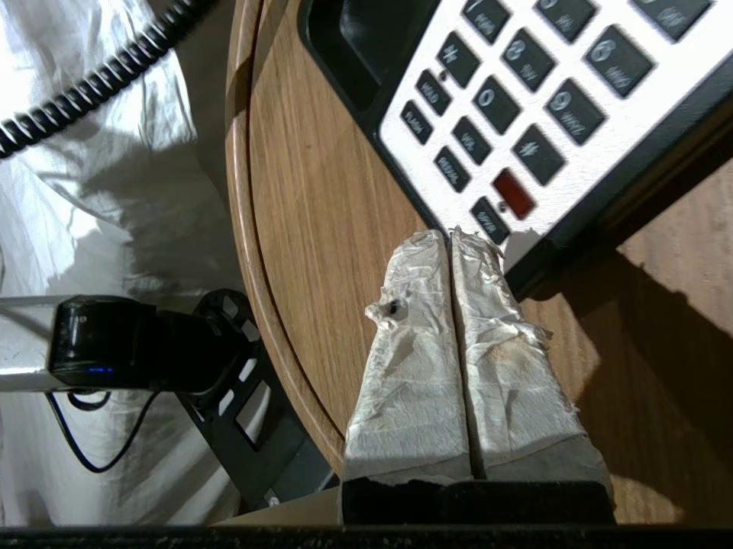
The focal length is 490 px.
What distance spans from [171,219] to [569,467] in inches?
22.40

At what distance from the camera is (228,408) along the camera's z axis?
0.578 m

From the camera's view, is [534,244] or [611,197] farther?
[534,244]

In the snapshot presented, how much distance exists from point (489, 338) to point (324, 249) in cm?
20.3

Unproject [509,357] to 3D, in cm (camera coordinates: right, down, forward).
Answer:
(2.5, 1.5, 8.5)

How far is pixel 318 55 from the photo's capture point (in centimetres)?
21.4

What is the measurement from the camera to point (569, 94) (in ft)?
0.401

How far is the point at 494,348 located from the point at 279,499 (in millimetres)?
473

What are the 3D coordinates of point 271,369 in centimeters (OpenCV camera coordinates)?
(-10.6, 10.8, 56.2)

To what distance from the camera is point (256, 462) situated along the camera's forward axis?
0.528 meters

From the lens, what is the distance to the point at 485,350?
0.087 m

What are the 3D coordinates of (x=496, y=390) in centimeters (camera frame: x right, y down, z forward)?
(2.2, 1.9, 8.0)

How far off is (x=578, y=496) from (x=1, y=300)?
0.562 m

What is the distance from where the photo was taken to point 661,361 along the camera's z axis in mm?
152

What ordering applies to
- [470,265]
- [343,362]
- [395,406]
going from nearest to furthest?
1. [395,406]
2. [470,265]
3. [343,362]

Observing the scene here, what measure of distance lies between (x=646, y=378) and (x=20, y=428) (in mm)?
1326

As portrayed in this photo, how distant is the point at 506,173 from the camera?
0.473 ft

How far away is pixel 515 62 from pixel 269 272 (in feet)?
0.761

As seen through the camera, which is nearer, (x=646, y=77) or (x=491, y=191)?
(x=646, y=77)

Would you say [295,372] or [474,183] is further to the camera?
[295,372]

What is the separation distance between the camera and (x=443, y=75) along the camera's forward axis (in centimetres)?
15.6

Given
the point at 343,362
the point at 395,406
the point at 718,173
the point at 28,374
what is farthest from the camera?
the point at 28,374

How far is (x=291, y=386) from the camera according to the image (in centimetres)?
31.2
